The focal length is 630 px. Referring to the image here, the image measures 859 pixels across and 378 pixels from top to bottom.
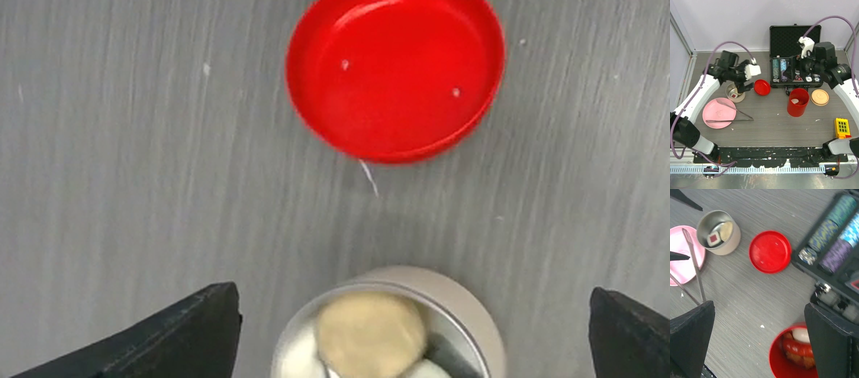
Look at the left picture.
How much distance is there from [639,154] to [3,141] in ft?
1.37

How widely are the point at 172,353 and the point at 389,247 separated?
0.850 feet

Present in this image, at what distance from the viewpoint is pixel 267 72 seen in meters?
0.39

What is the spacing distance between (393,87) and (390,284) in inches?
4.44

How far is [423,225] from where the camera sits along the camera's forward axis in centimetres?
35.7

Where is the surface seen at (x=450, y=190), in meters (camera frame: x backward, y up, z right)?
(-0.351, -0.001, 0.066)

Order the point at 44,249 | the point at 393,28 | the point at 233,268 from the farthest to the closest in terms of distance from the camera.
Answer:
1. the point at 44,249
2. the point at 233,268
3. the point at 393,28

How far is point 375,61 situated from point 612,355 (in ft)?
0.84

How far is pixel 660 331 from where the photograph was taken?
103 mm

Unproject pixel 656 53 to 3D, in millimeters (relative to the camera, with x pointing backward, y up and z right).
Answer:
(-306, 71, 165)

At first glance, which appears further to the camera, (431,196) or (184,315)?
(431,196)

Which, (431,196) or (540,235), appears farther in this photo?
(431,196)

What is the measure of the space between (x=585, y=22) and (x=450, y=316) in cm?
16.9

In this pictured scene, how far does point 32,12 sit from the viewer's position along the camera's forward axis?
17.91 inches

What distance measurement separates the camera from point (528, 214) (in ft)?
1.10

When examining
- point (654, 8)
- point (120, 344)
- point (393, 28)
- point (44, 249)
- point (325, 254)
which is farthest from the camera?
point (44, 249)

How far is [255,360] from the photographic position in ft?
1.32

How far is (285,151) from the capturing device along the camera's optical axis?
388mm

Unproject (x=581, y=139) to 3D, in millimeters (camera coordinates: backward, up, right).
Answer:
(-322, 27, 131)

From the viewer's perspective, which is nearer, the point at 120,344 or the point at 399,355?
the point at 120,344

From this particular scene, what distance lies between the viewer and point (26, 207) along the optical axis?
46.7cm

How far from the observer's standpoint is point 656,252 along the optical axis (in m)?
0.31

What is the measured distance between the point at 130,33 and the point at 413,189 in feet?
0.69
